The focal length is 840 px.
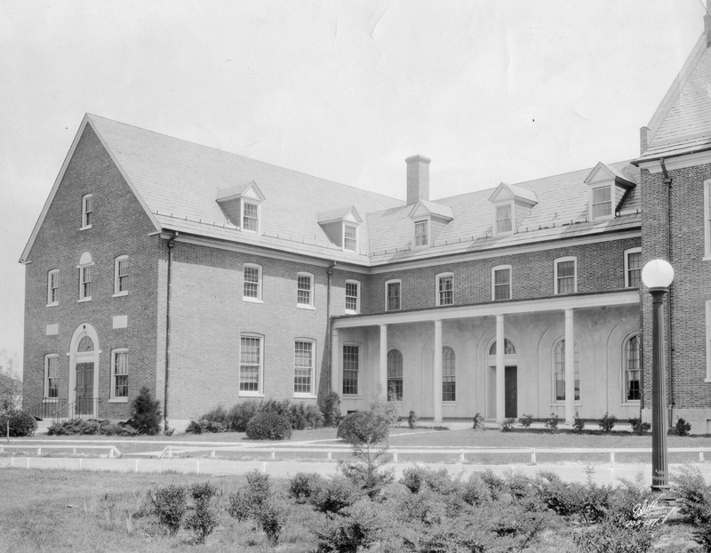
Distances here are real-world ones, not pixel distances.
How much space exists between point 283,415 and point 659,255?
48.2 feet

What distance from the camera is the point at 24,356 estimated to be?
3966cm

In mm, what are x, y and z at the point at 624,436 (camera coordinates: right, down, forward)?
(8240, 4917, 25672)

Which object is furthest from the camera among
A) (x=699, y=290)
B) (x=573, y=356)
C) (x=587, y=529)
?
(x=573, y=356)

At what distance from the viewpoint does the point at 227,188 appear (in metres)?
37.0

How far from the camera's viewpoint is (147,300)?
32906 mm

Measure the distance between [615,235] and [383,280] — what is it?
495 inches

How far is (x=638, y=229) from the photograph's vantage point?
31.5m

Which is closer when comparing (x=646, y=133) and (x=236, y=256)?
(x=646, y=133)

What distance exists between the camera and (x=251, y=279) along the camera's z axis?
119 ft

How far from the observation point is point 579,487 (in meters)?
11.0

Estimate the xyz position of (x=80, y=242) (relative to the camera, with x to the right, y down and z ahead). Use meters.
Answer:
(-12.21, -1.52, 37.19)

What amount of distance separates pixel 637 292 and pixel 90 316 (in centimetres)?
2241

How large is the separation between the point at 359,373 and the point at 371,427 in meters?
24.4

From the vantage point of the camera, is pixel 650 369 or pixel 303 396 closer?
pixel 650 369

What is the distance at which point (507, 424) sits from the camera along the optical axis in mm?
31047

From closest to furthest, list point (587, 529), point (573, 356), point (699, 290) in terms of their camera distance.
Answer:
point (587, 529), point (699, 290), point (573, 356)

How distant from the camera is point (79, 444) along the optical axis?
25.9 metres

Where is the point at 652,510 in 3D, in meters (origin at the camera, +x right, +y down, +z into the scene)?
(3.29, 2.59, 9.27)

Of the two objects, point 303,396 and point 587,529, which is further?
point 303,396

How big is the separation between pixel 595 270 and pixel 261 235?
1419 centimetres

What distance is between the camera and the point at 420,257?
39.2 m

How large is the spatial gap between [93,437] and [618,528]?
2479 cm
